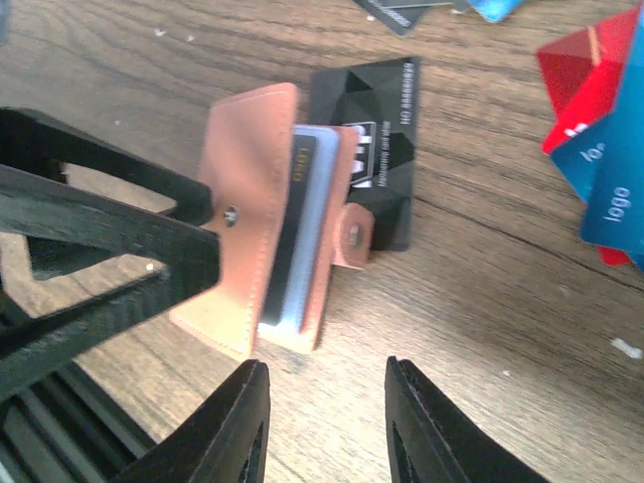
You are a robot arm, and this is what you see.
sideways and vertical correction to aim the gripper at the black card at <372, 98>? Use cm. Reply in plain English.
Move the gripper 2.1 cm right and 5.5 cm up.
Should the TCP slide left or right to align with the blue card at <614, 220>? Reply in plain English.
Pretty sure it's right.
9 cm forward along the gripper axis — would that still leave it short of the black card at <372, 98>?
Yes
What's the distance to the blue card at <614, 220> from the camera position? Use cm. Reply in plain English.
The depth is 13.2 cm.
Along the gripper's own up/down axis, how far is the blue card at <614, 220> from the gripper's pointing line? Use cm. Reply in plain English.
2.2 cm up in the wrist view.
